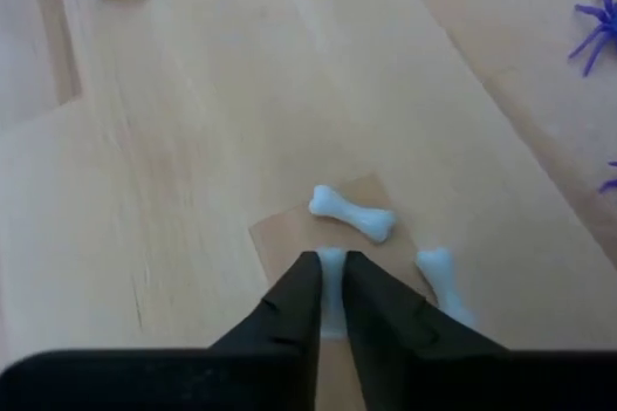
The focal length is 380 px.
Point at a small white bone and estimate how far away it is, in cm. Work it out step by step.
Location: (374, 221)
Edges: (312, 198), (390, 229)
Size in pixels = sqrt((390 - 312)**2 + (229 - 198)**2) = 84 px
True size ~ 2.5 cm
Distance = focal length * true size / size in pixels = 380 * 2.5 / 84 = 11.3 cm
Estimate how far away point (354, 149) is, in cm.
12.1
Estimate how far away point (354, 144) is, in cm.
12.1
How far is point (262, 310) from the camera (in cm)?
7.1
